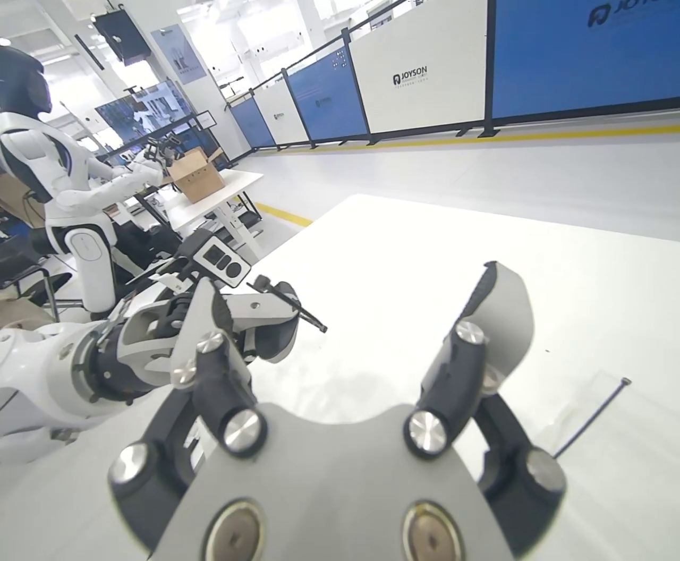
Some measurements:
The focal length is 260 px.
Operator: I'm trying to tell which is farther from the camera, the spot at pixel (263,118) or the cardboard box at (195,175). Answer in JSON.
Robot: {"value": "spot at pixel (263,118)"}
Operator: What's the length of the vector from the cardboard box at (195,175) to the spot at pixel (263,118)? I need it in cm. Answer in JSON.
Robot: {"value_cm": 350.1}
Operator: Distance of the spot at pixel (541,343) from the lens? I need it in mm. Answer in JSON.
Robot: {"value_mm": 267}
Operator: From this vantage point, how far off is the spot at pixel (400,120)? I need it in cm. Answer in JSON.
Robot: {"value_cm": 256.1}
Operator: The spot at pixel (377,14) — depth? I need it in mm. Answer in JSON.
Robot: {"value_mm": 2107}
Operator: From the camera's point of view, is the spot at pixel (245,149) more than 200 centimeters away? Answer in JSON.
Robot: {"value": true}
